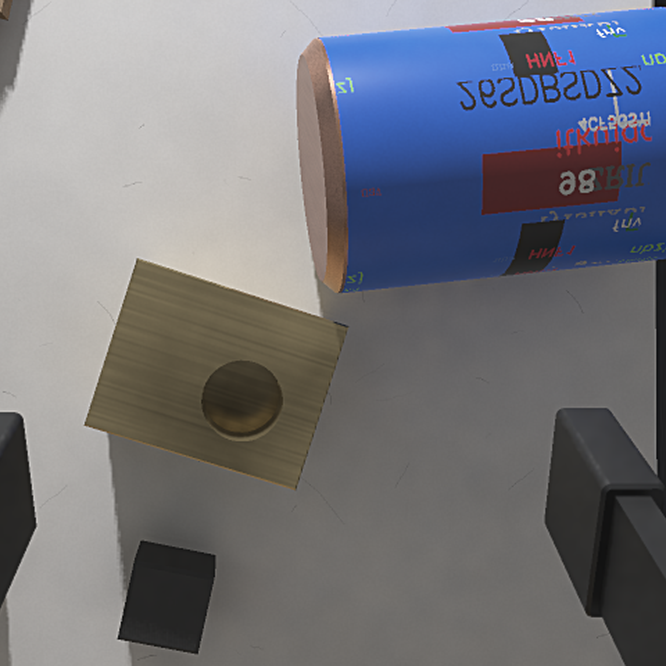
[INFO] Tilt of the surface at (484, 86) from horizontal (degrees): 19
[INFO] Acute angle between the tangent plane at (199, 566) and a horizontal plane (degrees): 89
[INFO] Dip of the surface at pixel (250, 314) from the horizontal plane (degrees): 0
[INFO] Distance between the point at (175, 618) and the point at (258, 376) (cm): 8
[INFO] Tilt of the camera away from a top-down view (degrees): 7
